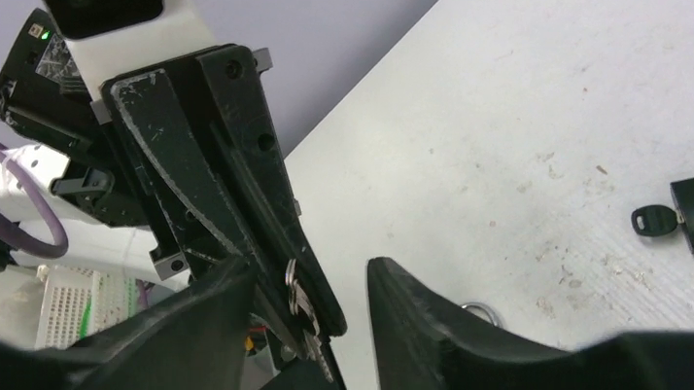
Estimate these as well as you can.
Would lifting the black-headed key at pixel (651, 219) straight up in the picture leave it on the left side of the image?

no

Could a small rightward step, from the camera's view, help line the gripper up with the black-headed key at pixel (651, 219)?

yes

